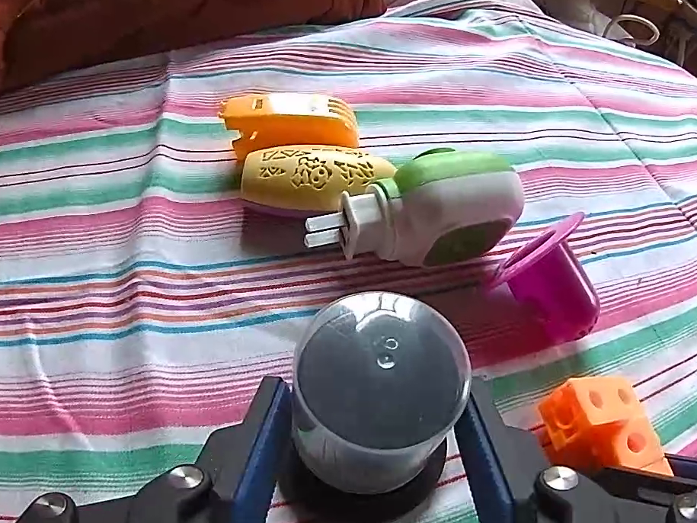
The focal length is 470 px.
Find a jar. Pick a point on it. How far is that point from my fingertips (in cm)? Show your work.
Where the fingertips would meet: at (370, 385), depth ≈ 13.1 cm
Jar: at (378, 390), depth ≈ 9.9 cm
Forward = object depth - fingertip depth = 9.9 - 13.1 = -3.2 cm
Right of the fingertips ≈ 0.2 cm
Down from the fingertips ≈ -0.7 cm
Total distance = √(forward² + right² + down²) = √((-3.2)² + 0.2² + (-0.7)²) = 3.3 cm
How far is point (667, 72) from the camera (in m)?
0.459
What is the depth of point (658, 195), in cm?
28.0
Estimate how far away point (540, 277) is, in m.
0.178
